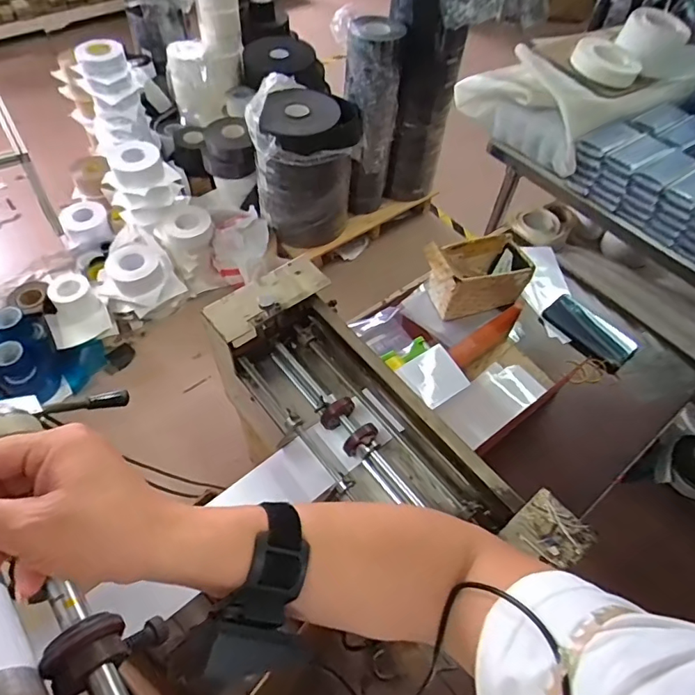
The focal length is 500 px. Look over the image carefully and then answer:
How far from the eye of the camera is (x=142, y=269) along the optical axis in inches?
63.60

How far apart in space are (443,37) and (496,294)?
113.6cm

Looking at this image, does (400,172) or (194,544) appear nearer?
(194,544)

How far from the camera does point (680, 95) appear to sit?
3.607ft

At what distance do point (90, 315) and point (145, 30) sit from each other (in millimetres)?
1392

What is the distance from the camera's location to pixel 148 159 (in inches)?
66.36

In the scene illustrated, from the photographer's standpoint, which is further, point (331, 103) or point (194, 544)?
point (331, 103)

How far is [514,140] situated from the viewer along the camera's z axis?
110.9cm

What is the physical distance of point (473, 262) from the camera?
939 mm

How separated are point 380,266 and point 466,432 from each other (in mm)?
1227

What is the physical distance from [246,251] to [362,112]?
23.94 inches

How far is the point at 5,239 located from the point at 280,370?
184.0 cm

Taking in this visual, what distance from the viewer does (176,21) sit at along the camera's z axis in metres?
2.155

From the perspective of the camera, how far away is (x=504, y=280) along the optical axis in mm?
849

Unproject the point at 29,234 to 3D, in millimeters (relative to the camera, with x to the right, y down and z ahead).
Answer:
(-1268, -451, 1980)

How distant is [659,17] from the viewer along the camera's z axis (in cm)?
116.8

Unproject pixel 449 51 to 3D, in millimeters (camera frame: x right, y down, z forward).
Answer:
(334, -968, 1626)

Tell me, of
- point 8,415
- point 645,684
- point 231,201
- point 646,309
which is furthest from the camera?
point 231,201

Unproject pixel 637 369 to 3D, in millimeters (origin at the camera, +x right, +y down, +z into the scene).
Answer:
(510, 39, 873)

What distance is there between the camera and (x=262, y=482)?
0.592m

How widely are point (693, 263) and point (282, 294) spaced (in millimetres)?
788

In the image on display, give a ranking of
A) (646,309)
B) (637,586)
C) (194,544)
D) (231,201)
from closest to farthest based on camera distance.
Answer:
(194,544)
(646,309)
(637,586)
(231,201)

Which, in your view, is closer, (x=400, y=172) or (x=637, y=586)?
(x=637, y=586)
